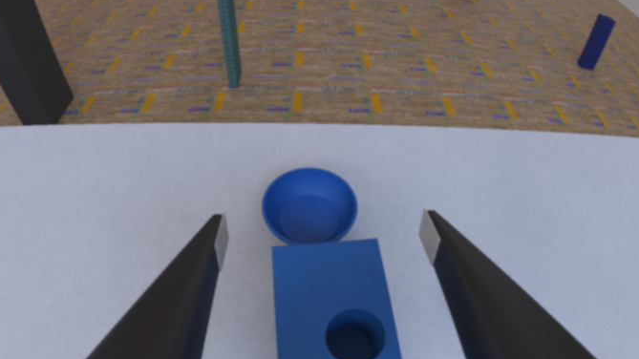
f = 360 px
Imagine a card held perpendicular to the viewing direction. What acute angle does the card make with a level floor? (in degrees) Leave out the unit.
39

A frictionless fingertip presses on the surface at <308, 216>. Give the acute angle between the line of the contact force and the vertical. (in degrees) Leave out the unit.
0

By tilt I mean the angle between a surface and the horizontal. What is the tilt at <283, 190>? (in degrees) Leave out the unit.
59

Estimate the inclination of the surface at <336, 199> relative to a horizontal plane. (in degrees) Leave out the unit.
52

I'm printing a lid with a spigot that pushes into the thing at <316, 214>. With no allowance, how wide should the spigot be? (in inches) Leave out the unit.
2.4

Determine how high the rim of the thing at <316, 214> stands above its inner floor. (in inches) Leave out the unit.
0.7

